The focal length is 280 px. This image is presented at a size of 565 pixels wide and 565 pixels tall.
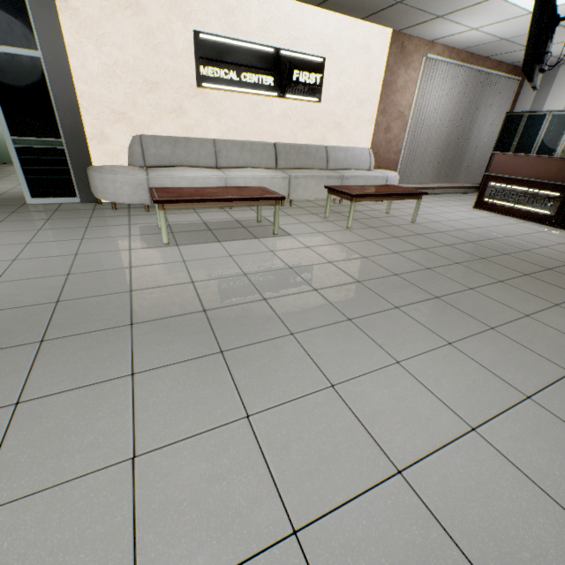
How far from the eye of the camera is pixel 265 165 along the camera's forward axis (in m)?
5.59

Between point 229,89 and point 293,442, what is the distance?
18.5 feet

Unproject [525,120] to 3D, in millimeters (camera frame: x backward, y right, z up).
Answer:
(-7695, 6625, 4413)

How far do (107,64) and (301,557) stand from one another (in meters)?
5.94

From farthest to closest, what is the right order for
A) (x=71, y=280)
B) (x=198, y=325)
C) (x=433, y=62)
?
1. (x=433, y=62)
2. (x=71, y=280)
3. (x=198, y=325)

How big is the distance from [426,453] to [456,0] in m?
6.46

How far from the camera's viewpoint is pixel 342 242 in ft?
12.6

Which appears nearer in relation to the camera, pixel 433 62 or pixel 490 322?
pixel 490 322

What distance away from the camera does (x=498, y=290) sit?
282 cm

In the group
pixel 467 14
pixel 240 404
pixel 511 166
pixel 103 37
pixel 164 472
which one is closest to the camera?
pixel 164 472

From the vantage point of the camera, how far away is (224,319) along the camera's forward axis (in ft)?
6.86

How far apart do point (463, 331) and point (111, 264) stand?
3177 millimetres

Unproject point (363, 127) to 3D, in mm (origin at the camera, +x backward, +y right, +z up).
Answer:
(-6488, 1855, 3558)

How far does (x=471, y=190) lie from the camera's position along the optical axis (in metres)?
9.11

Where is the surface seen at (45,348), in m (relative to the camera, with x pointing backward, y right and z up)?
(-1.71, -1.44, -0.40)

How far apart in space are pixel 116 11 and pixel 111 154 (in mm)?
1932

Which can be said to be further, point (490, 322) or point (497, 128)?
point (497, 128)

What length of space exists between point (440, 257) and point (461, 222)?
2.39m

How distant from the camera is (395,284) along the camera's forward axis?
2.78m

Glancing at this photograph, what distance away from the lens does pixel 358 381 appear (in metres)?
1.63

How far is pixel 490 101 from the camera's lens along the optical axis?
7.64 meters

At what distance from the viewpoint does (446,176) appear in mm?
8133

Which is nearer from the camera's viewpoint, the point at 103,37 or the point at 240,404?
the point at 240,404
